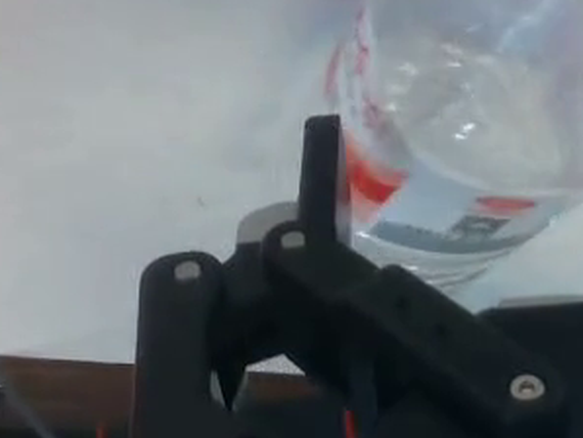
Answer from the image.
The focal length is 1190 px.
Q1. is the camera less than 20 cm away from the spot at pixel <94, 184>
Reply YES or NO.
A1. NO

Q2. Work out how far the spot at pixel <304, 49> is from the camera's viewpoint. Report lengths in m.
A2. Around 0.323 m

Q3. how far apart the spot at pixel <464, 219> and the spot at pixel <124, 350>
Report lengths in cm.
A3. Around 53.6 cm

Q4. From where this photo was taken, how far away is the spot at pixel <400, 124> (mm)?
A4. Around 231 mm

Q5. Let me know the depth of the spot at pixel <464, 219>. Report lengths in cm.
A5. Around 25.5 cm

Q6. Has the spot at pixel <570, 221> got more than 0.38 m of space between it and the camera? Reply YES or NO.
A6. YES

